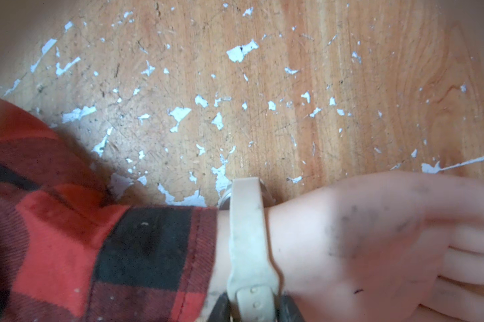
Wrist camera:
Question: If this photo were printed as a transparency, would the red-and-black plaid sleeve at (82, 275) appear on the right or left when viewed face-up?
Answer: left

Question: Hand placement for shoving the red-and-black plaid sleeve at (82, 275) away from the gripper: right or left side of it, from the camera's view?
Answer: right

